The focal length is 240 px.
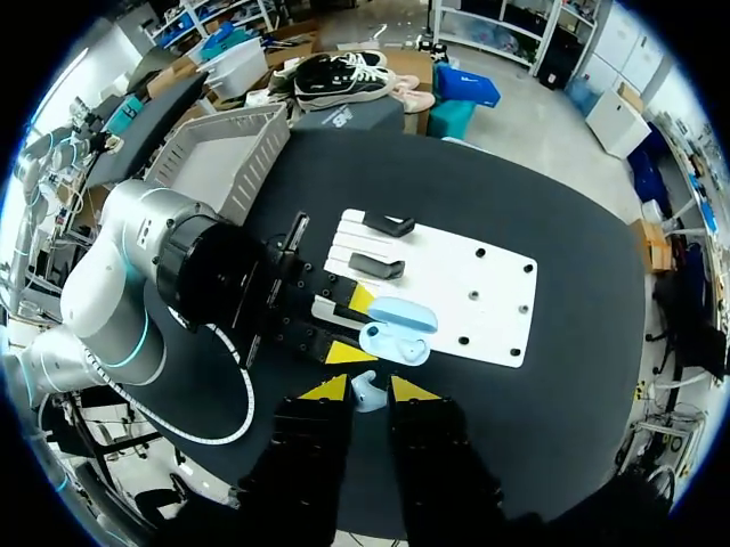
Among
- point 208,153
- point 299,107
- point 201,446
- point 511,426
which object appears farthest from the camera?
point 299,107

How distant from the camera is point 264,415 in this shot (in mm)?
294

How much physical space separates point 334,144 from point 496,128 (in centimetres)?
153.4

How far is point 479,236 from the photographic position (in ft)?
1.048

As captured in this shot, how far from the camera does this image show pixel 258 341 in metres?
0.177

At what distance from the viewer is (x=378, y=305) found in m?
0.156

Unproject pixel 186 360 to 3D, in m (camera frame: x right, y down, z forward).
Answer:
(-0.324, 0.132, 0.319)

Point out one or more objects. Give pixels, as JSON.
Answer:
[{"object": "light-blue earbud", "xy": [365, 394]}]

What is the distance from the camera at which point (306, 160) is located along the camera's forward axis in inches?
14.73

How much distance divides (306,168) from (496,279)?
352 millimetres

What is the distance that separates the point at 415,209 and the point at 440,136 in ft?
3.209

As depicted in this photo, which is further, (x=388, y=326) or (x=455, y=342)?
(x=455, y=342)

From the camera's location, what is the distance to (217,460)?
279mm

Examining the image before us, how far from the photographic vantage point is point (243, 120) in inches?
14.20

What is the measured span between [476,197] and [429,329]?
274mm

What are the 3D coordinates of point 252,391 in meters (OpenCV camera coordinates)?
(-0.172, 0.155, 0.300)

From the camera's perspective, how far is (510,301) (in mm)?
290
